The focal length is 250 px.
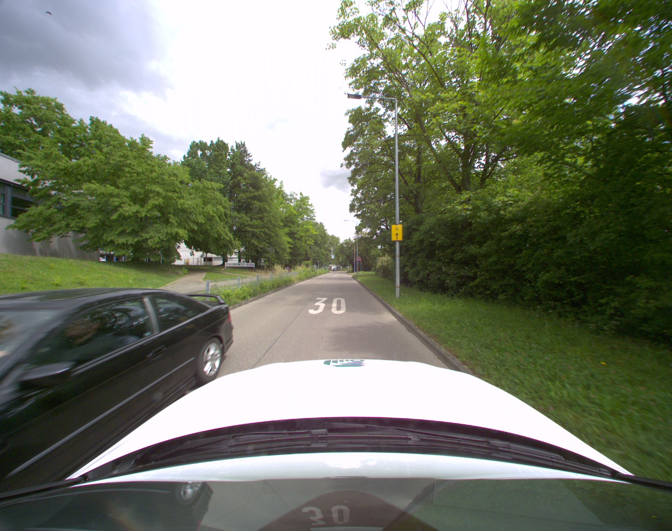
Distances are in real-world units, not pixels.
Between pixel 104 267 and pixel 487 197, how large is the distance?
2198 cm

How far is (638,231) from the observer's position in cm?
442

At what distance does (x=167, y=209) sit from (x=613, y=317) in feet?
81.5

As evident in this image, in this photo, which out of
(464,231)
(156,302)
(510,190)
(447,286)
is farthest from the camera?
(447,286)

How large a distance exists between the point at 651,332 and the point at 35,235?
33.2 metres

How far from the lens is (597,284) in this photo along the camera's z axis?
5292 millimetres

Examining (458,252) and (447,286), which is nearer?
(458,252)

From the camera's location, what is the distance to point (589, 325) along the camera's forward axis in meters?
4.53

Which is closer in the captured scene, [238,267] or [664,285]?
[664,285]

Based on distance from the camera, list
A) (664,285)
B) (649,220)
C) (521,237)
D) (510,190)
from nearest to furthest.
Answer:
(664,285) < (649,220) < (521,237) < (510,190)

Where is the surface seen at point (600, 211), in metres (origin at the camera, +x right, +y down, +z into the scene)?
(4.21, -0.83, 4.08)

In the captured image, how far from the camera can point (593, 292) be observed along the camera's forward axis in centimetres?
519

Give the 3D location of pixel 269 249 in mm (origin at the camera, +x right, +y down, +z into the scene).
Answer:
(-10288, -2031, 36140)

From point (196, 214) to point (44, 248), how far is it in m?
13.0

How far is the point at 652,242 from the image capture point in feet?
13.0

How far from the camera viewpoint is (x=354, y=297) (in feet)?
40.1

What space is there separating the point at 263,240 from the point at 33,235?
2053 cm

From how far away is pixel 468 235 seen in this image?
29.2 feet

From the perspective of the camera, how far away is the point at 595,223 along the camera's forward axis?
418cm

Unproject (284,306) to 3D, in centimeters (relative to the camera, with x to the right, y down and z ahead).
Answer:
(-213, 157, 950)

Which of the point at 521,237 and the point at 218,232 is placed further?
the point at 218,232

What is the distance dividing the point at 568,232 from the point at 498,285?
3.10 metres

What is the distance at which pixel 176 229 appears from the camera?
1920 cm
